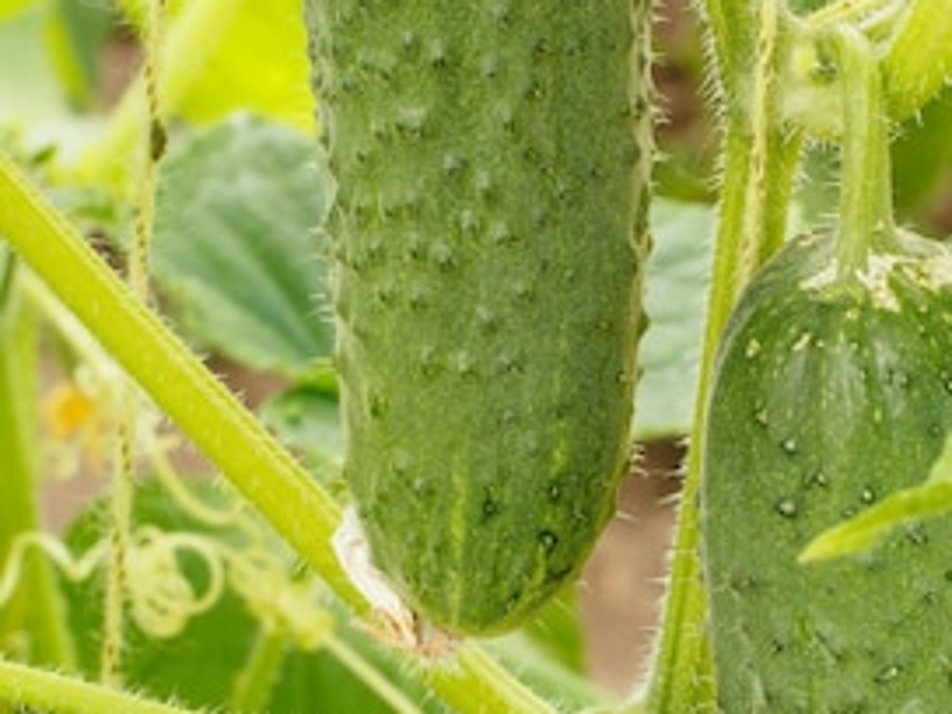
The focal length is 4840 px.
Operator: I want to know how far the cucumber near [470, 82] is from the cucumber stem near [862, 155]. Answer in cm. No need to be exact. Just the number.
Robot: 4
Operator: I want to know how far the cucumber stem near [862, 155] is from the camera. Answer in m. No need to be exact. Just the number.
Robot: 0.51
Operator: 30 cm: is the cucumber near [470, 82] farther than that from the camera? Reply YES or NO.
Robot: YES
